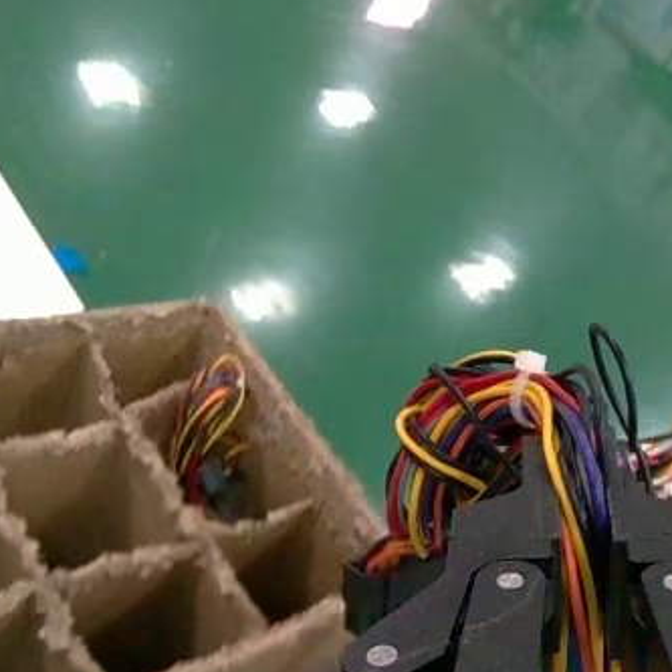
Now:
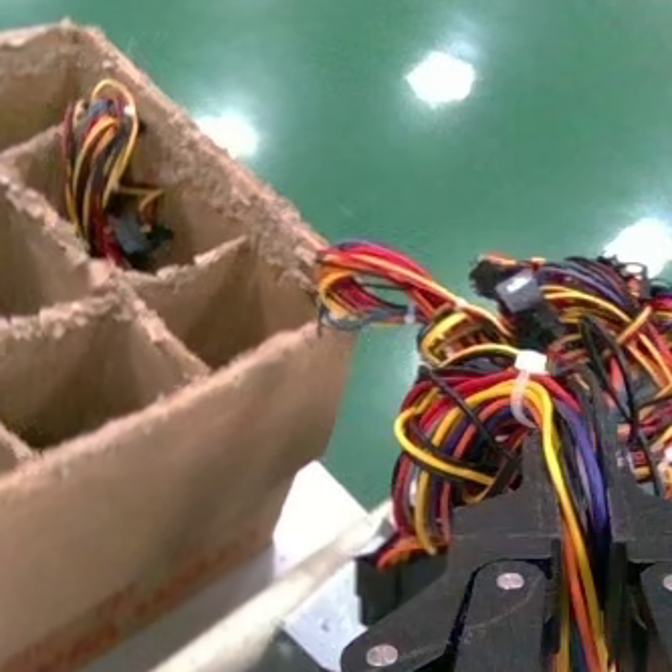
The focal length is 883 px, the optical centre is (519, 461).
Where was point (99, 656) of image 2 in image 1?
out of view
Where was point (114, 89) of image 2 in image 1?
[231, 363]
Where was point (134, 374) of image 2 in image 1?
[203, 621]
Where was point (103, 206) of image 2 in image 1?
[200, 458]
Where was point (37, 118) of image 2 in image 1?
[157, 372]
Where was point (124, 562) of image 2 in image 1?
out of view
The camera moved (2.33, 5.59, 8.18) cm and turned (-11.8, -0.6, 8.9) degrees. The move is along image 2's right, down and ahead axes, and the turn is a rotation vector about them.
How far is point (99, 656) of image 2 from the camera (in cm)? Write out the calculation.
Same point in image 1: out of view, so can't triangulate
Estimated depth ≈ 57.5 cm
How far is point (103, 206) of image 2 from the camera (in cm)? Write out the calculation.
Same point in image 1: (200, 458)
Lens distortion: small
With the camera's turn undone = (200, 458) rotated by (11.8, 0.6, -8.9) degrees = (194, 325)
Shift in y = 325 - 206 = 119 px
Pixels from centre = 325 - 461 = -136 px
Depth = (focal length × move down - pixels from centre × move ahead) / shift = (883 × 5.59 - (-136) × 8.18) / 119 = (4935.97 - (-1112.48)) / 119 = 6048.45 / 119 = 50.8 cm
